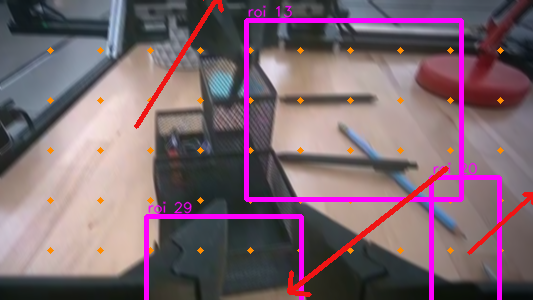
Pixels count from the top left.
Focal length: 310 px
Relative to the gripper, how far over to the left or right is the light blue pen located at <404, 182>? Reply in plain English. The arm's lateral step to align the jaws with the light blue pen located at <404, 182> is 6.4 inches to the right.
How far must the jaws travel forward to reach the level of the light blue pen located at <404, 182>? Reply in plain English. Projected onto the approach axis, the distance from the fingertips to the light blue pen located at <404, 182> comes to 7.6 inches.
